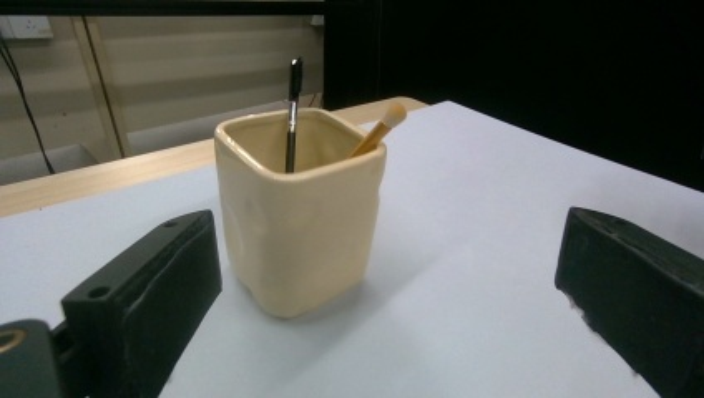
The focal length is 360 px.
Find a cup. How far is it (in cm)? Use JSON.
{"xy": [299, 214], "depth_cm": 18.2}
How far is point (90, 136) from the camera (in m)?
1.213
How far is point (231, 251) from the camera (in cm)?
24.3
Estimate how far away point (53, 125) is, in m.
1.119
